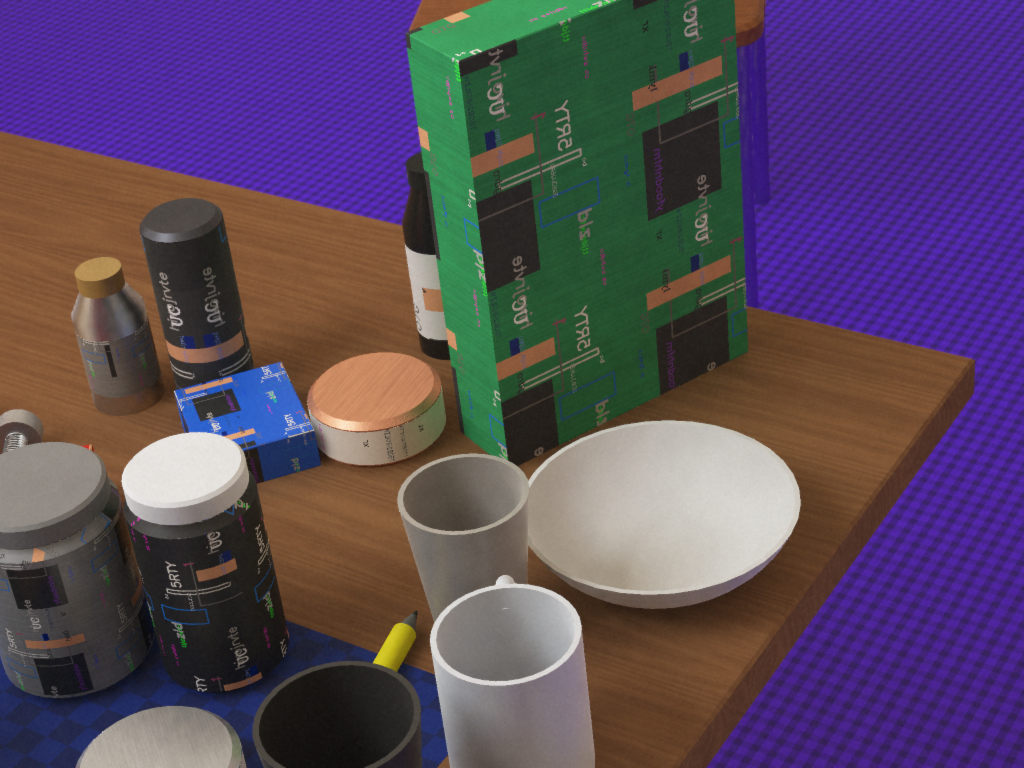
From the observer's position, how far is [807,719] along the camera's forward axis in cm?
206.9

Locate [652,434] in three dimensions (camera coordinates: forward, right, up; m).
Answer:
(1.184, 0.083, -0.030)

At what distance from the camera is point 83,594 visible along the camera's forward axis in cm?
105.4

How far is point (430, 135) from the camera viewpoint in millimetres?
1135

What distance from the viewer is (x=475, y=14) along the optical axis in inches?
44.16

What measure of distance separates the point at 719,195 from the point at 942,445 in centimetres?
128.0

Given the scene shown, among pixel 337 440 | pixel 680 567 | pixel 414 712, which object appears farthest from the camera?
pixel 337 440

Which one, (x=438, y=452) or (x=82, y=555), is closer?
(x=82, y=555)

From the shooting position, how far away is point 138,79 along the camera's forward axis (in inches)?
139.69

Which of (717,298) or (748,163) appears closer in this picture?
(717,298)

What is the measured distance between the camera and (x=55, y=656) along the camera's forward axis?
1.069 metres

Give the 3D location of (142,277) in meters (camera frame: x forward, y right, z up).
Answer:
(1.468, -0.272, 0.078)

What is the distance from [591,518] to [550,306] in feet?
0.423

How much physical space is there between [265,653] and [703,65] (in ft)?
1.397

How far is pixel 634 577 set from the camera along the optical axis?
1.125 m

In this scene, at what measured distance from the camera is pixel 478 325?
118.1cm

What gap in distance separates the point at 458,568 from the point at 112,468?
32.4 cm

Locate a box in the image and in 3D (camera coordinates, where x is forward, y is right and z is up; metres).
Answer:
(581,207), at (1.169, 0.041, 0.103)
